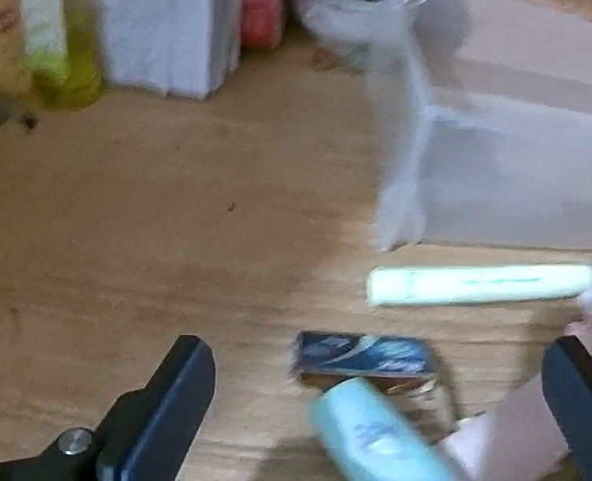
The camera is separated from the spot at pixel x=248, y=192 by 242 mm.
In this image, the depth of the spot at pixel x=510, y=175 is roughly 186 mm.
From where the picture was taken, the spot at pixel x=282, y=93 is about 305 mm away.
